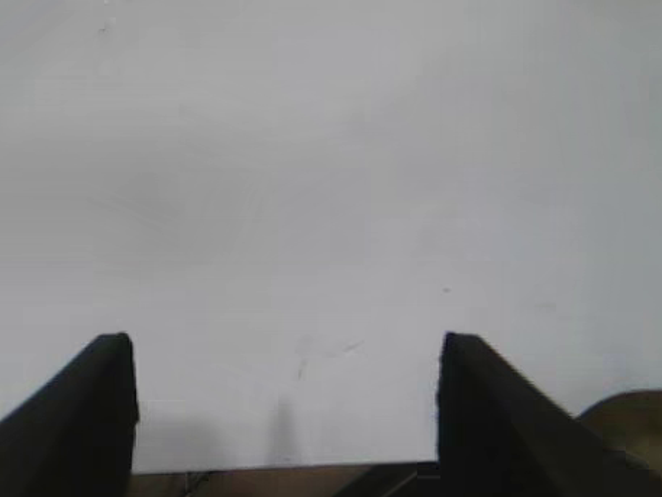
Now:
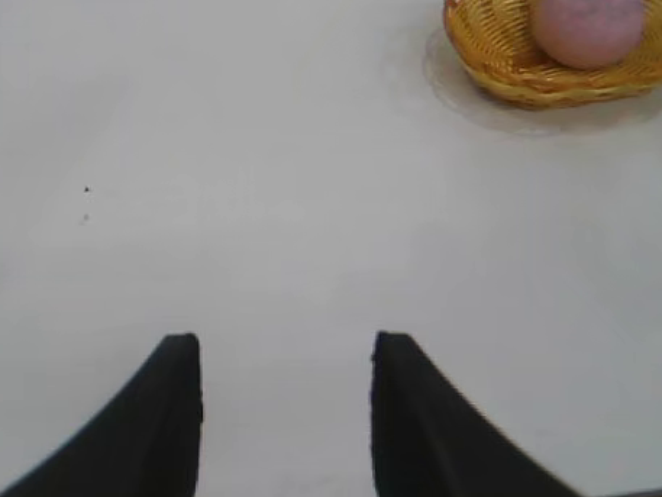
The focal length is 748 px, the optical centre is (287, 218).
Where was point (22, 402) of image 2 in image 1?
[37, 238]
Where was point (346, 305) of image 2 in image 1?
[398, 160]
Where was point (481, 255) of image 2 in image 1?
[558, 114]
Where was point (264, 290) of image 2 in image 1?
[306, 135]
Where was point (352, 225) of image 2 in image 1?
[414, 64]
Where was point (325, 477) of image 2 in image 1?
[356, 347]
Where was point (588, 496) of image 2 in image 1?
[632, 392]
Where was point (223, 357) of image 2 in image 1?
[256, 208]
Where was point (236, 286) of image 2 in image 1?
[275, 127]
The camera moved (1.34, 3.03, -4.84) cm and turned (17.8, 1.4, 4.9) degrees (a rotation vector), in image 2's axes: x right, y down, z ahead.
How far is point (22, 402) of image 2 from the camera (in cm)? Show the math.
Same point in image 1: (37, 238)
Lens distortion: small
With the camera's turn undone = (37, 238) rotated by (-17.8, -1.4, -4.9) degrees = (13, 506)
Shift in y = 506 - 402 = 104 px
Pixels from centre = 506 - 218 = 288 px
Depth = (focal length * move down - pixels from centre * move ahead) / shift = (748 * 3.03 - 288 * (-4.84)) / 104 = (2266.44 - (-1393.92)) / 104 = 3660.36 / 104 = 35.2 cm
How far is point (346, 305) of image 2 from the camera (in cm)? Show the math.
Same point in image 1: (398, 160)
Lens distortion: small
With the camera's turn undone = (398, 160) rotated by (-17.8, -1.4, -4.9) degrees = (386, 386)
Shift in y = 386 - 305 = 81 px
Pixels from centre = 386 - 218 = 168 px
Depth = (focal length * move down - pixels from centre * move ahead) / shift = (748 * 3.03 - 168 * (-4.84)) / 81 = (2266.44 - (-813.12)) / 81 = 3079.56 / 81 = 38.0 cm
